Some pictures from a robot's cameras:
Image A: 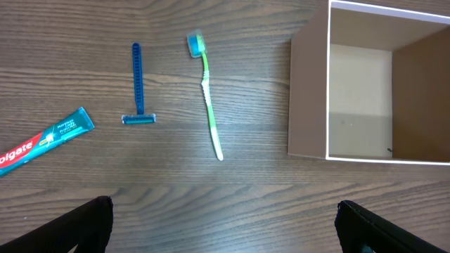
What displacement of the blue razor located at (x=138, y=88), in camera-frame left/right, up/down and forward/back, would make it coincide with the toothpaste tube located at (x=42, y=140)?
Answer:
Left by 0.112 meters, down by 0.071 meters and back by 0.028 meters
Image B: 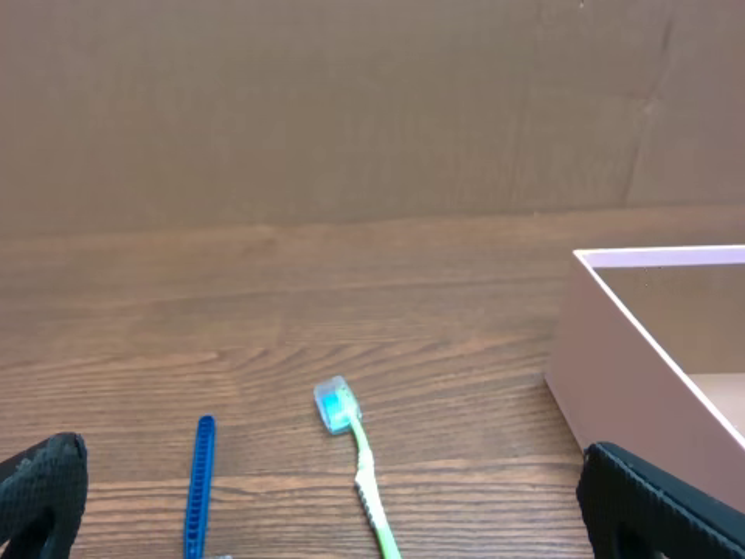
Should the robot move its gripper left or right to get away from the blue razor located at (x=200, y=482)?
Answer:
Right
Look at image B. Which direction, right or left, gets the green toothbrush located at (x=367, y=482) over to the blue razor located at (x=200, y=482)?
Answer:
Left
